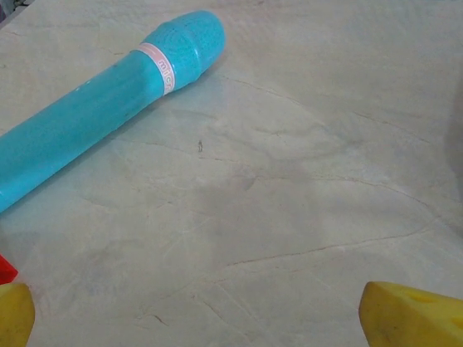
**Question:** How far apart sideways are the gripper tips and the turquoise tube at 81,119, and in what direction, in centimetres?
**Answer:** 6 left

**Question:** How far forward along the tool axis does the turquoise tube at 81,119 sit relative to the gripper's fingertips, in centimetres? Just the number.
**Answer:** 11

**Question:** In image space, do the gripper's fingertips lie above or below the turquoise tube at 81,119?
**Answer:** below

